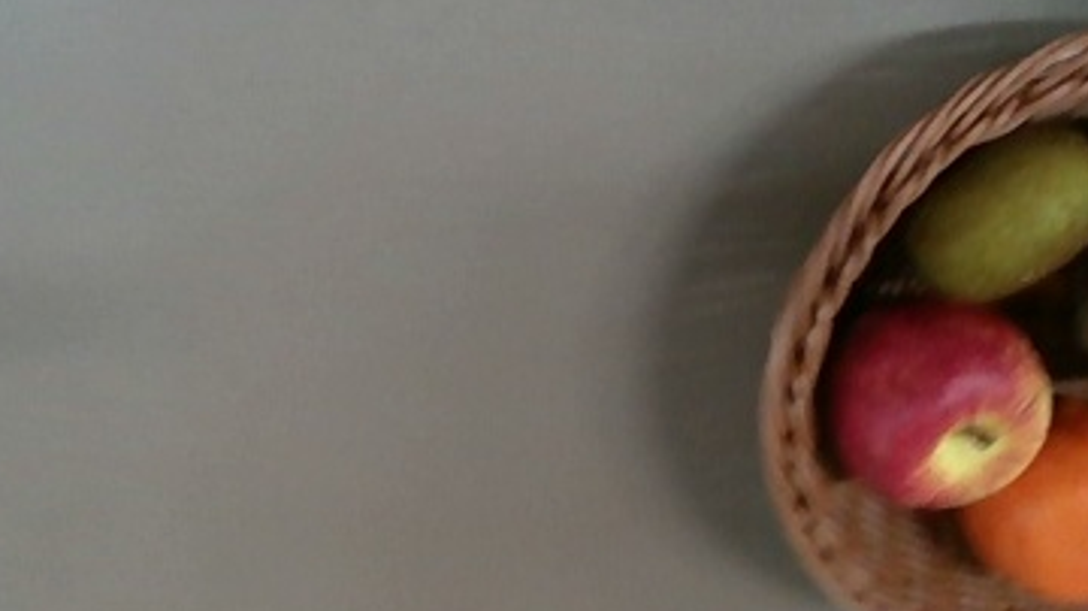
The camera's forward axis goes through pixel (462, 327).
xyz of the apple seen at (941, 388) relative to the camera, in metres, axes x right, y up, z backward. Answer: (0.156, -0.020, -0.381)
